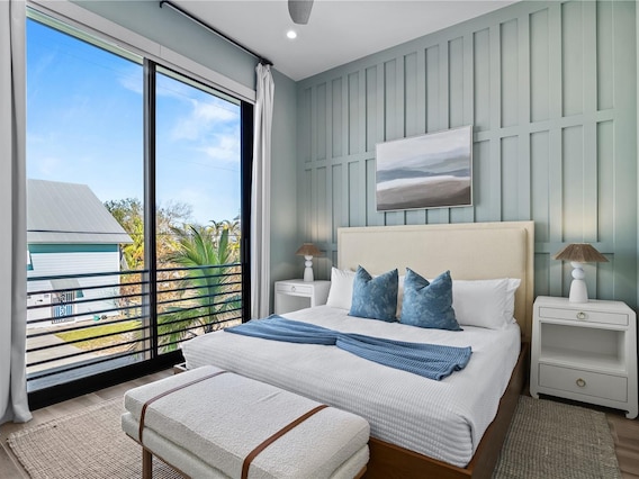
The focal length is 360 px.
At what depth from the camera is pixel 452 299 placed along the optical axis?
260 centimetres

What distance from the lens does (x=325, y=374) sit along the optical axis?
166 centimetres

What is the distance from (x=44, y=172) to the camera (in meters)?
2.54

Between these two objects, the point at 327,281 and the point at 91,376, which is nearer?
the point at 91,376

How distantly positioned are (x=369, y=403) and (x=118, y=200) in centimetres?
248

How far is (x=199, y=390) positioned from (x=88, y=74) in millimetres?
2558

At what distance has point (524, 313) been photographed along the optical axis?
2.78 m

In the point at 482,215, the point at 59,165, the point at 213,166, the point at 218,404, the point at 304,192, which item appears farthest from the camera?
the point at 304,192

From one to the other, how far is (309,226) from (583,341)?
2.81 metres

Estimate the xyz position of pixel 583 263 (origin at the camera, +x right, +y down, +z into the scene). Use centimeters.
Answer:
(190, 17, 254)

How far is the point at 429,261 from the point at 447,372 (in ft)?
5.62

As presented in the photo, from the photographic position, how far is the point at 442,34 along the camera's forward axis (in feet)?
10.7

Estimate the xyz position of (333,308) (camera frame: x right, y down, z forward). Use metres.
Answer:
(0.13, 0.61, 3.18)

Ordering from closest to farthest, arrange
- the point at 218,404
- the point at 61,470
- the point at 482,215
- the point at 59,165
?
the point at 218,404 → the point at 61,470 → the point at 59,165 → the point at 482,215

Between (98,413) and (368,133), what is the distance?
3261mm

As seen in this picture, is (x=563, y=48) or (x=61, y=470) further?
(x=563, y=48)

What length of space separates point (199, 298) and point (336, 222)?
1.62 m

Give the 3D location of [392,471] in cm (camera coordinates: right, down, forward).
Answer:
(28, 89, 138)

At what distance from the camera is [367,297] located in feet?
9.13

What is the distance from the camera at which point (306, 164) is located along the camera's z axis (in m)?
4.29

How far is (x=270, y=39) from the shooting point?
3486mm

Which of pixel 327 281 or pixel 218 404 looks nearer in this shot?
pixel 218 404

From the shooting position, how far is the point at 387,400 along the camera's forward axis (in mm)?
1438
